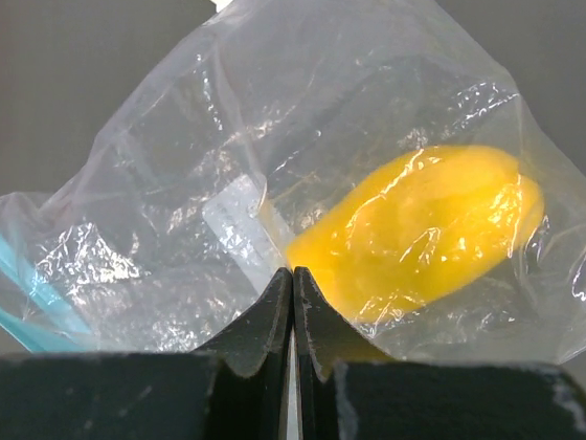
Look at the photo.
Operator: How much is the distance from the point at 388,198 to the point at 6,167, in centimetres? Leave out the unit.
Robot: 32.5
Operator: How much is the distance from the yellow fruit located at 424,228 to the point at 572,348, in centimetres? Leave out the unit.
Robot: 8.8
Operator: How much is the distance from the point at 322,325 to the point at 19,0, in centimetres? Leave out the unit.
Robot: 40.8
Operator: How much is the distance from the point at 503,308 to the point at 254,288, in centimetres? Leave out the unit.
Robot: 14.0
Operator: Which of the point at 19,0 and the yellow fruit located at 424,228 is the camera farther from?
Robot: point at 19,0
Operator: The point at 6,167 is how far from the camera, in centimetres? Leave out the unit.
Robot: 34.9
